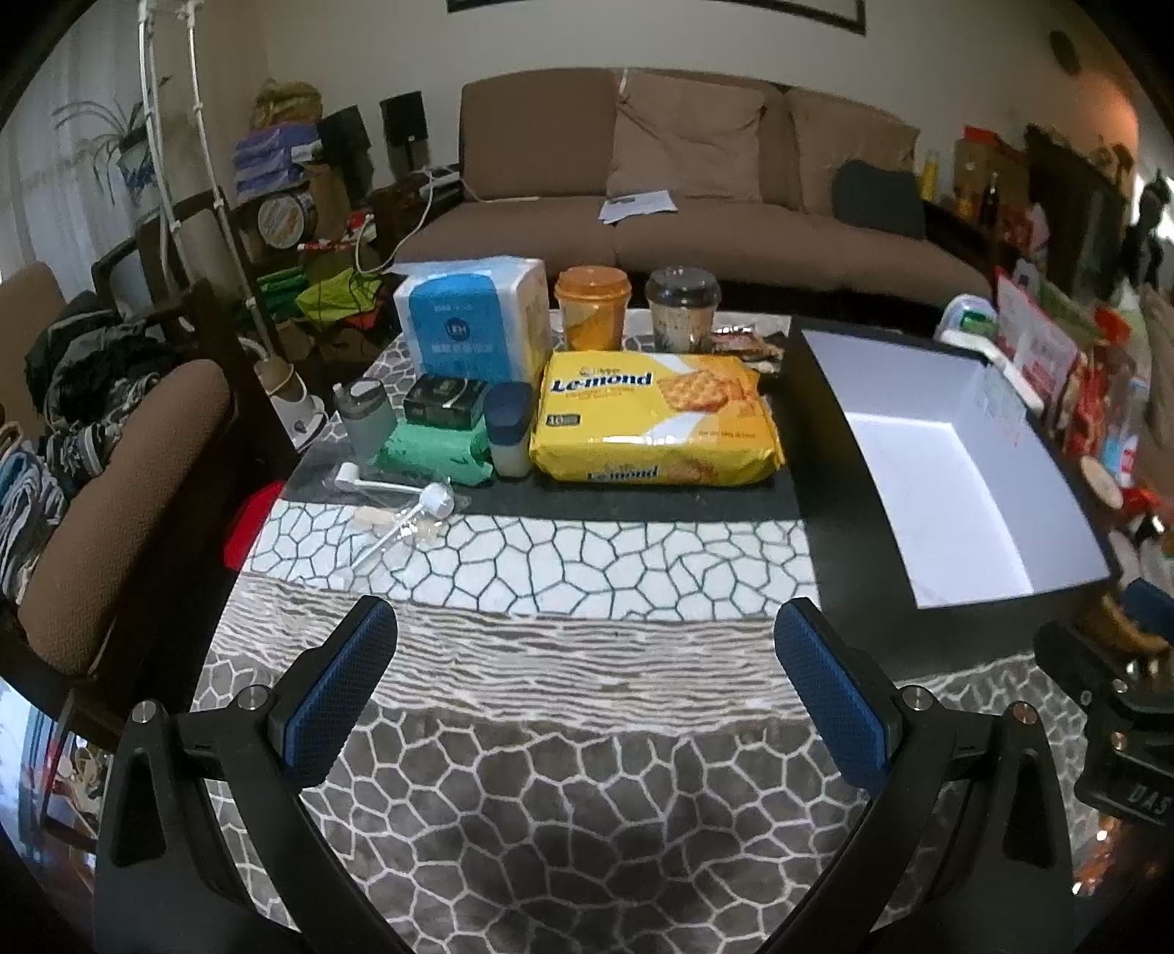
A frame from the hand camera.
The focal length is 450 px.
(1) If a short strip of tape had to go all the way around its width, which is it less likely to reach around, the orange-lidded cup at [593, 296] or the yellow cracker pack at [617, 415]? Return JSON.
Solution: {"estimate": "the yellow cracker pack"}
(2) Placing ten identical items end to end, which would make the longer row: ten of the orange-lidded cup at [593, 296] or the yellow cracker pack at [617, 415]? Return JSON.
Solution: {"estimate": "the yellow cracker pack"}
